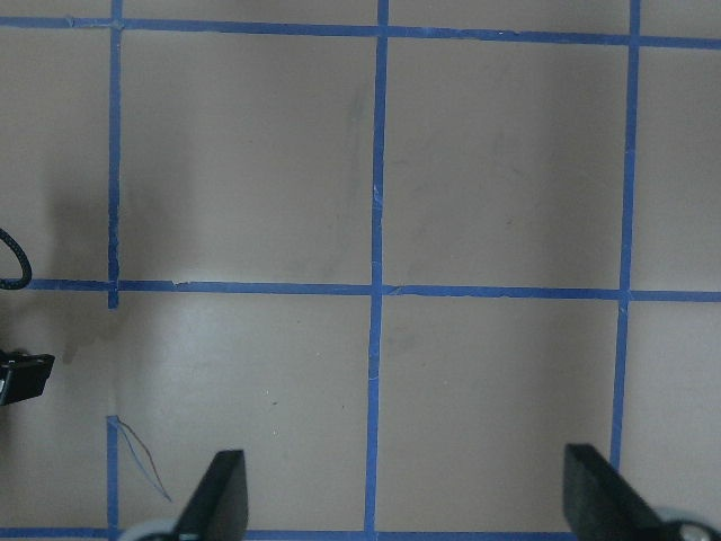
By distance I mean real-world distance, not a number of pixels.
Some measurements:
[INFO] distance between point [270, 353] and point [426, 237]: 7 in.
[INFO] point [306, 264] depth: 19 in.
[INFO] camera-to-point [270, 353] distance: 20 in.
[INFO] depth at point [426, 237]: 19 in.
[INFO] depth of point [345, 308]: 20 in.
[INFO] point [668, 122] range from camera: 19 in.
